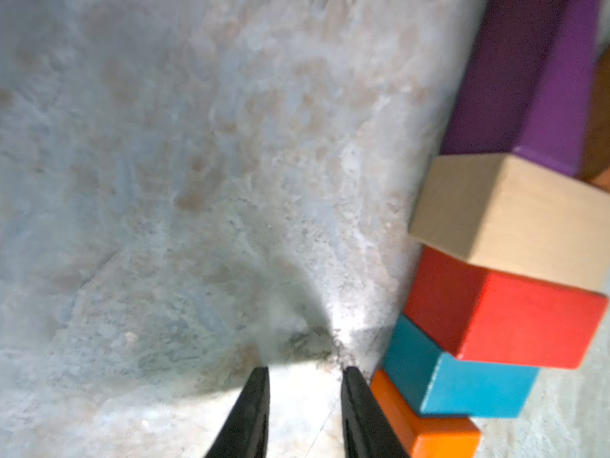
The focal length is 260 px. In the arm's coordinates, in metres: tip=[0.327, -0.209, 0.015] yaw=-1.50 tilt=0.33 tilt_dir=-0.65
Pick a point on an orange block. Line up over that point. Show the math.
Orange block: at (447, 437)
Spot straight below the gripper: (299, 365)
Offset right in the picture ≈ 0.047 m
Offset up in the picture ≈ -0.015 m
Picture right, in the arm's axes = (cos(yaw), sin(yaw)) = (cos(-1.50), sin(-1.50)) = (0.071, -0.997)
Picture up, in the arm's axes = (-sin(yaw), cos(yaw)) = (0.997, 0.071)
Move = offset right × picture right + offset up × picture up = 0.047 × (0.071, -0.997) + (-0.015) × (0.997, 0.071) = (-0.012, -0.048) m
Goal = tip + move = (0.327, -0.209) + (-0.012, -0.048) = (0.315, -0.257) m
Length of the move = √((-0.012)² + (-0.048)²) = 0.049 m
Lined up before the move (within 0.02 m)? 0.049 ≥ 0.02, so no
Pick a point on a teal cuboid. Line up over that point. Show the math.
Teal cuboid: at (444, 385)
Spot straight below the gripper: (299, 365)
Offset right in the picture ≈ 0.046 m
Offset up in the picture ≈ 0.003 m
Picture right, in the arm's axes = (cos(yaw), sin(yaw)) = (cos(-1.50), sin(-1.50)) = (0.071, -0.997)
Picture up, in the arm's axes = (-sin(yaw), cos(yaw)) = (0.997, 0.071)
Move = offset right × picture right + offset up × picture up = 0.046 × (0.071, -0.997) + 0.003 × (0.997, 0.071) = (0.006, -0.046) m
Goal = tip + move = (0.327, -0.209) + (0.006, -0.046) = (0.333, -0.255) m
Length of the move = √(0.006² + (-0.046)²) = 0.046 m
Lined up before the move (within 0.02 m)? 0.046 ≥ 0.02, so no
